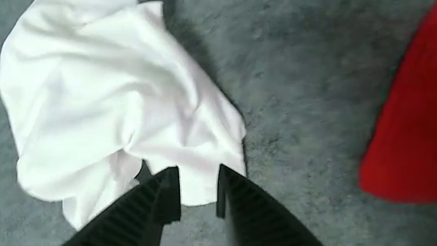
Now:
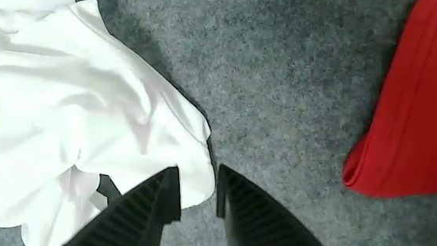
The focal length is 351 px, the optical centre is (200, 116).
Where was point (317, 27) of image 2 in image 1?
[353, 49]
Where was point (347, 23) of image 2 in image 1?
[382, 47]
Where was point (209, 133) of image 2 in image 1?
[244, 134]
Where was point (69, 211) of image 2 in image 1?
[113, 189]
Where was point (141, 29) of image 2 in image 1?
[192, 34]
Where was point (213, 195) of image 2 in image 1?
hidden
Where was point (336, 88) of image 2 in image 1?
[364, 105]
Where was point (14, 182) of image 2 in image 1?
[70, 155]
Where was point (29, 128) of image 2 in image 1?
[90, 109]
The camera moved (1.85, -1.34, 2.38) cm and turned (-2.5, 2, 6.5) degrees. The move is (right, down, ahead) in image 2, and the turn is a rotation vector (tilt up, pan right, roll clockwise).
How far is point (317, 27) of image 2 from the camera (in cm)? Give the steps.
Match in image 1: (353, 49)
Lens distortion: small
Corrected for the turn = (353, 49) rotated by (2.5, -2, -6.5) degrees = (331, 18)
Disparity in x = 331 - 317 = 14 px
Pixels from centre = 331 - 200 = 131 px
Depth = (focal length · move right - pixels from centre · move ahead) / disparity = (351 · 1.85 - 131 · 2.38) / 14 = (649.35 - 311.78) / 14 = 337.57 / 14 = 24.1 cm
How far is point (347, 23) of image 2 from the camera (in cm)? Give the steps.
Match in image 1: (382, 47)
Lens distortion: small
Corrected for the turn = (382, 47) rotated by (2.5, -2, -6.5) degrees = (359, 13)
Disparity in x = 359 - 347 = 12 px
Pixels from centre = 359 - 200 = 159 px
Depth = (focal length · move right - pixels from centre · move ahead) / disparity = (351 · 1.85 - 159 · 2.38) / 12 = (649.35 - 378.42) / 12 = 270.93 / 12 = 22.6 cm
